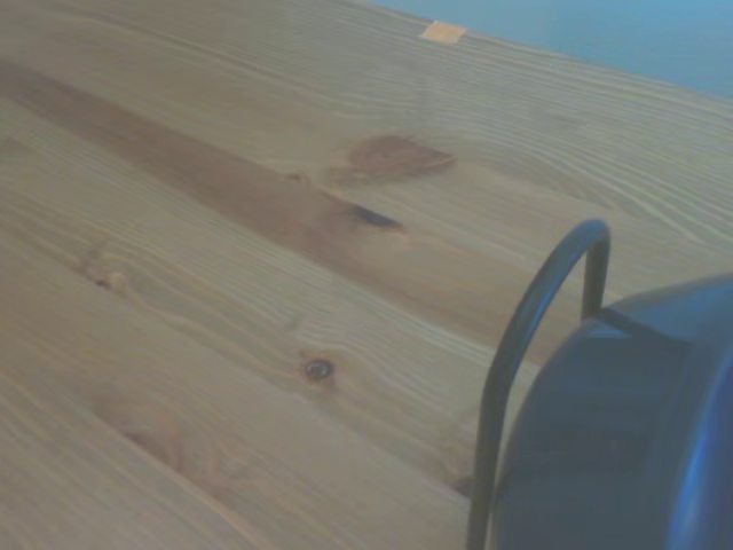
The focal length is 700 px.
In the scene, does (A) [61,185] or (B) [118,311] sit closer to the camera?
(B) [118,311]

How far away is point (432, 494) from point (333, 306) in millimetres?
88

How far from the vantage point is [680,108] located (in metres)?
0.330

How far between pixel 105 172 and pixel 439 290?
0.618 ft

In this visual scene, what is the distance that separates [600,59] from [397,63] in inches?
4.11

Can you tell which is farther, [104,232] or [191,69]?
[191,69]

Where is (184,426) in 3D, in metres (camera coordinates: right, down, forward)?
(-0.069, 0.057, 0.271)

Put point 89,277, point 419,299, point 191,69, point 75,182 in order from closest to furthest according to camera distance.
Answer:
point 419,299, point 89,277, point 75,182, point 191,69

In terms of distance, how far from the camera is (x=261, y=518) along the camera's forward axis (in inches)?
9.69

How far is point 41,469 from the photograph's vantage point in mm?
270

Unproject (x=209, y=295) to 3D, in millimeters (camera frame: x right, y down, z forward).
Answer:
(-68, 7, 307)

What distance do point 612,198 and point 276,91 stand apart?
7.29 inches

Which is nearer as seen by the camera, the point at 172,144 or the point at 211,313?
the point at 211,313

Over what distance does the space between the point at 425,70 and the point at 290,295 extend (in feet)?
0.500

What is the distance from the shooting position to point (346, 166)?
340 mm

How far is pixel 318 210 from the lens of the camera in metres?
0.326

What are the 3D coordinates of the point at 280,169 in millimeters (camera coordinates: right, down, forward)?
(-41, -54, 346)

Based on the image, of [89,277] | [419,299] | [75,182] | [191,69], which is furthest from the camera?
[191,69]

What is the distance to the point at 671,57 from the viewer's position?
1.155ft

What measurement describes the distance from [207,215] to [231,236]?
20 mm

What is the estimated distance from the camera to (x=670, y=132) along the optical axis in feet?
1.055

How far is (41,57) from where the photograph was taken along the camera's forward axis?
17.08 inches

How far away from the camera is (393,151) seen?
34.1 centimetres
